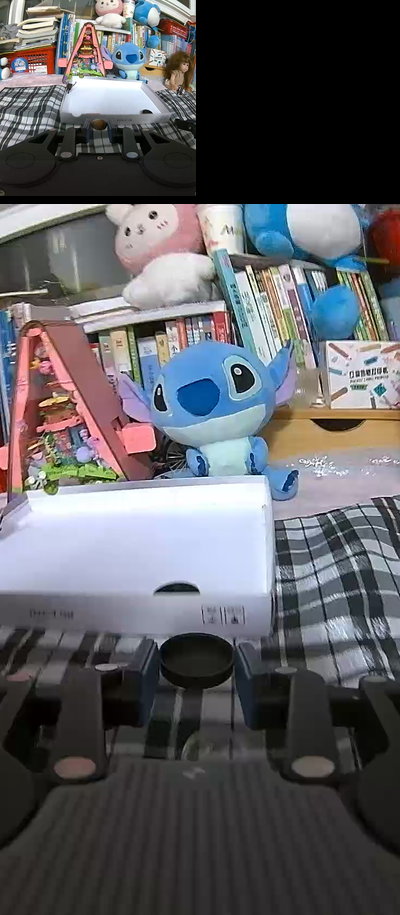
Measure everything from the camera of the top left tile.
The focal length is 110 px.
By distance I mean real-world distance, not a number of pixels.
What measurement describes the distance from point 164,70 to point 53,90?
0.604m

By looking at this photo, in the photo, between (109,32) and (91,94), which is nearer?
(91,94)

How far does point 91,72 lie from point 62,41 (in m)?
0.203

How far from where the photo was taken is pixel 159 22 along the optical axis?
557mm

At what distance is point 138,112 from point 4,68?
1.914ft

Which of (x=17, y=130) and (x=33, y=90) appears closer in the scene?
(x=17, y=130)

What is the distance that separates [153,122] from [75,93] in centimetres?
25.2

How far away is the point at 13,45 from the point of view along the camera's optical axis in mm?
377

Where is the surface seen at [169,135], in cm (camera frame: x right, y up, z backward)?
(18.5, -9.8, -23.8)

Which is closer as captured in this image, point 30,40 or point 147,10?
point 30,40

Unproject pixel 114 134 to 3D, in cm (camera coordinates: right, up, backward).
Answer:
(1.5, -3.3, -9.9)

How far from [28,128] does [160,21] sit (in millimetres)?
874

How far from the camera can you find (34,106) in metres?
0.272

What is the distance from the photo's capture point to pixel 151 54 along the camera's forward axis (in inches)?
20.92

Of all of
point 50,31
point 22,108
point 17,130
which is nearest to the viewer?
point 17,130

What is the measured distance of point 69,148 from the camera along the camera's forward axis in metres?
0.066

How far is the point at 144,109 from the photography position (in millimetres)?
327

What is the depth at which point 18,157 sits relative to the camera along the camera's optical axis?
48 mm

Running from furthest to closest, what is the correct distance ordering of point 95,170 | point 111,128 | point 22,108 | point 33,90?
point 33,90, point 22,108, point 111,128, point 95,170

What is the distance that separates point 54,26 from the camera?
0.384 meters

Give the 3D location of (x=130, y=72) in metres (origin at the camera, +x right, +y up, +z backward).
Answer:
(0.138, 0.110, -0.460)

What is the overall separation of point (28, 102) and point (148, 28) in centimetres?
68.7

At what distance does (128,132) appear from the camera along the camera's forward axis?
9.0 cm
